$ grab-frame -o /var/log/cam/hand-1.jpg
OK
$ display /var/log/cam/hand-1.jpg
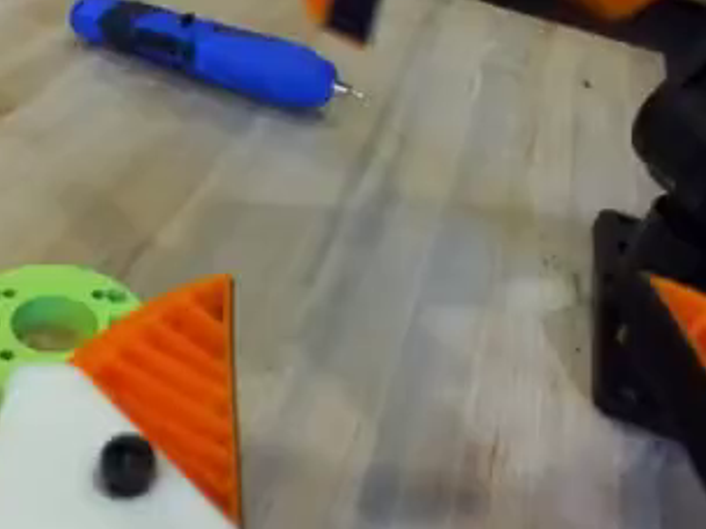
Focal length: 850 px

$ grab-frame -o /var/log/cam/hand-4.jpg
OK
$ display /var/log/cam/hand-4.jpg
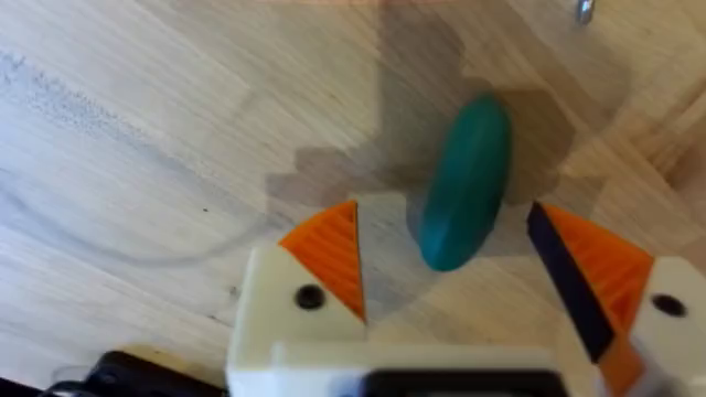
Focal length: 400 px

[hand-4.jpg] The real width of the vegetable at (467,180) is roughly 3.1 cm.
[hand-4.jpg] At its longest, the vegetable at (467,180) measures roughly 8.5 cm.
